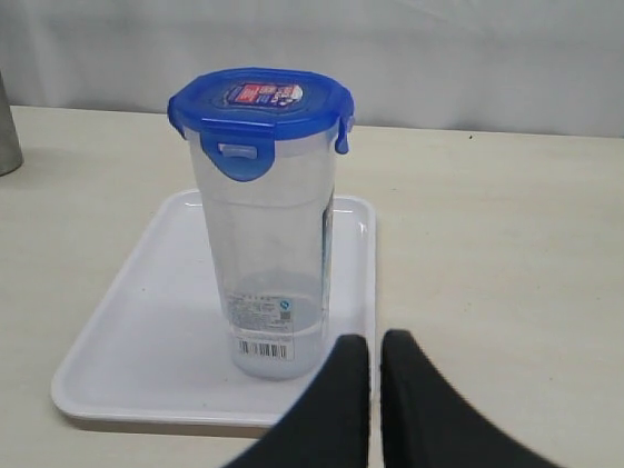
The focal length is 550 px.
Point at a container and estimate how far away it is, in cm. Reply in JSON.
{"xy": [266, 130], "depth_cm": 23.1}
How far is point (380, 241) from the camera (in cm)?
48.7
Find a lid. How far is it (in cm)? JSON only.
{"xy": [240, 110], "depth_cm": 24.0}
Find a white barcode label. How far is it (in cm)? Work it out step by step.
Pixel: (260, 349)
Edge pixels: (239, 347), (293, 351)
Apparent size = sqrt((293 - 239)^2 + (351 - 347)^2) = 54 px
Actual size ≈ 3.5 cm
Depth = focal length * actual size / apparent size = 550 * 3.5 / 54 = 35.6 cm
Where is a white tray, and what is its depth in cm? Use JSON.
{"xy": [149, 360], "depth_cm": 36.7}
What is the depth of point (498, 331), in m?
0.40
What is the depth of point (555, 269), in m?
0.47
